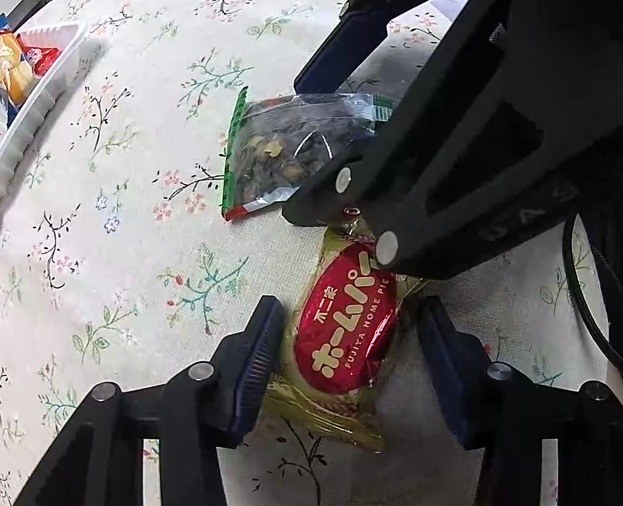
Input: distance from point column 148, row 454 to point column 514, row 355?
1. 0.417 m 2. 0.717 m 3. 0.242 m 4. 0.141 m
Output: 4.
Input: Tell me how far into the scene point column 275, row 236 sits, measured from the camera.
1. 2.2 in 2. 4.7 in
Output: 2.
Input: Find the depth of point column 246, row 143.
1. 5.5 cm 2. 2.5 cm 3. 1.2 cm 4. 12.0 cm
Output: 4.
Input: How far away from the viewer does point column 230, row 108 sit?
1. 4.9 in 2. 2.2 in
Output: 1.
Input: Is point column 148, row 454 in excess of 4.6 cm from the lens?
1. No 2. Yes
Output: 2.
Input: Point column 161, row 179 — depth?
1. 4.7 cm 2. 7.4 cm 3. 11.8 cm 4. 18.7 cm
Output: 3.
